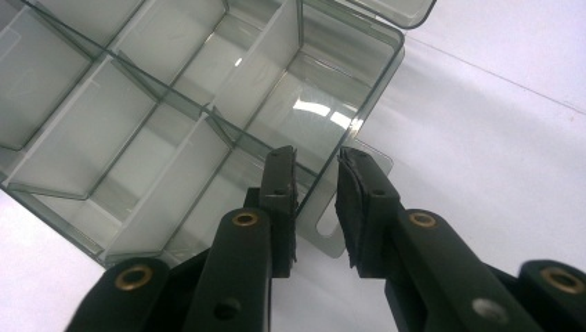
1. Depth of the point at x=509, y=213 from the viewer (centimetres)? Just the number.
13.7
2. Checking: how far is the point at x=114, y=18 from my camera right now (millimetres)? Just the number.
164
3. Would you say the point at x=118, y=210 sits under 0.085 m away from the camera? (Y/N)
N
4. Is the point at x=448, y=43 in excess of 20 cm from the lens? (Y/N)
N
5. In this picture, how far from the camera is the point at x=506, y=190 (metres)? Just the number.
0.139
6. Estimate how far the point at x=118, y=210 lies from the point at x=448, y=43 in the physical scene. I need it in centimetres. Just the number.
18.9
